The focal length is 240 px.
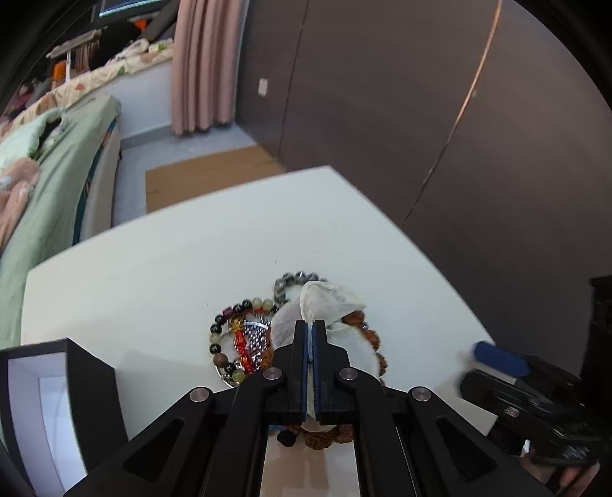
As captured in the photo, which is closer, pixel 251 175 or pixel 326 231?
pixel 326 231

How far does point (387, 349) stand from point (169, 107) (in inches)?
68.55

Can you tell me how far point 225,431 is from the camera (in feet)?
0.165

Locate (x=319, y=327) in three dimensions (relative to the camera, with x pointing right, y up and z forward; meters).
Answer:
(0.006, -0.031, 0.115)

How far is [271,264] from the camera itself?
0.664ft

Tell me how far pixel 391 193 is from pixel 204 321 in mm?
642

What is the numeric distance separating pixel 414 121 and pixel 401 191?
0.693 feet

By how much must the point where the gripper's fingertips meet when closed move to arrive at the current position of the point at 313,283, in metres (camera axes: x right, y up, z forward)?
(0.003, 0.024, 0.011)

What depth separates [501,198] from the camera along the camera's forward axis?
1.234 feet

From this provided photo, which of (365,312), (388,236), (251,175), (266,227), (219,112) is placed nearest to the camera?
(365,312)

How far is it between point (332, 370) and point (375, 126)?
71.3cm

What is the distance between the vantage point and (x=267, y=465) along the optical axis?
0.351 feet

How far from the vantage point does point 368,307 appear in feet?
0.629

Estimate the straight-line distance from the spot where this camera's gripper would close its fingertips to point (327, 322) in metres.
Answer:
0.013

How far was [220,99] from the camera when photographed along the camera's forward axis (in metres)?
1.164

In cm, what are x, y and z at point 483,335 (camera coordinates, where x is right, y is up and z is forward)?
(18.0, -7.1, 18.6)

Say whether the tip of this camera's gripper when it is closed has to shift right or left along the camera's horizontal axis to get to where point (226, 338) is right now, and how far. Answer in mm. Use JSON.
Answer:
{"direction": "left", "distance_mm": 58}

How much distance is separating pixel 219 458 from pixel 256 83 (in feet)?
4.870

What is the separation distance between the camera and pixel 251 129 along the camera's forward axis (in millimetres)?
1252

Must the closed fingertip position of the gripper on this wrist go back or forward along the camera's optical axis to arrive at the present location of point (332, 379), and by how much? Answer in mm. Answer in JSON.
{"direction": "back", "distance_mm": 52}

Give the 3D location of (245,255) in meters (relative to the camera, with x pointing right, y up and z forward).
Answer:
(-0.055, 0.009, 0.203)

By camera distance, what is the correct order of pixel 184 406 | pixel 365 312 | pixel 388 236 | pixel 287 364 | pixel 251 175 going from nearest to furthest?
pixel 184 406 < pixel 287 364 < pixel 365 312 < pixel 388 236 < pixel 251 175

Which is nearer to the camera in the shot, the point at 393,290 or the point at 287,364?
the point at 287,364

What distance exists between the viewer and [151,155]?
3.524 ft

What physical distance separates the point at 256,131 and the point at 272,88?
32.8 centimetres

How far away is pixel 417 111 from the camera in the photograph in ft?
1.522
